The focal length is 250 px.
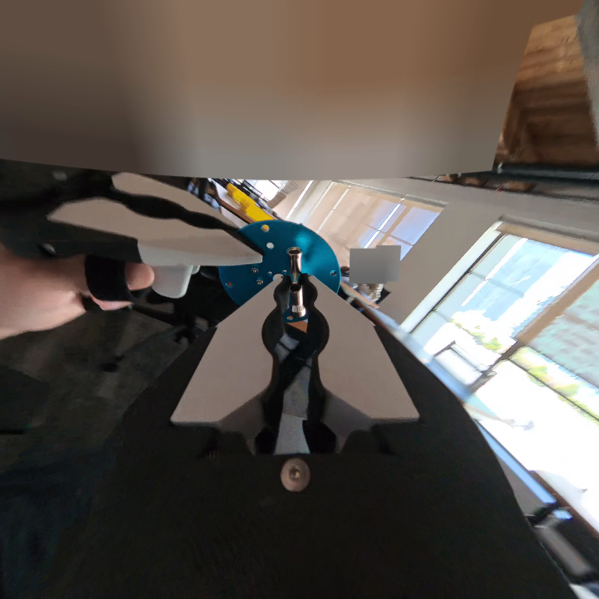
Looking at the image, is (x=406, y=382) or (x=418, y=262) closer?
(x=406, y=382)

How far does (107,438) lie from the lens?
87.8cm

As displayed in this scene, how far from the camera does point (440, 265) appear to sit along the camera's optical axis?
4034mm

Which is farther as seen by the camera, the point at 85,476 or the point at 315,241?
the point at 85,476

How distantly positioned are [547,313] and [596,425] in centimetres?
122.7

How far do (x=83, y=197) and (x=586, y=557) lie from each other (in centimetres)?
176.4

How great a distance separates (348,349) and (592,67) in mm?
3178

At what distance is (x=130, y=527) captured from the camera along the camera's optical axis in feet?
0.142

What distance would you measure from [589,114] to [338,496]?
4110 mm

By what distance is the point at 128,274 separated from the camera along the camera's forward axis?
14.3 centimetres

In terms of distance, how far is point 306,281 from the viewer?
12.5 cm

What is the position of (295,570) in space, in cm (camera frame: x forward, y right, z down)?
(3.9, -0.1, 4.2)

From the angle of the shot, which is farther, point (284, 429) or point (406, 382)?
point (284, 429)

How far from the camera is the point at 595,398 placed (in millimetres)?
2500

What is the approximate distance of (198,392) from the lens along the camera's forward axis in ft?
0.233

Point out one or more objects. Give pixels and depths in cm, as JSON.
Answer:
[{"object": "blue perforated disc", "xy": [311, 243], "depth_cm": 14.8}]

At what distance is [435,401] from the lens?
68 millimetres

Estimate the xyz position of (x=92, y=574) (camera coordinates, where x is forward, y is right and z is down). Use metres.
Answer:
(0.039, -0.032, 0.042)
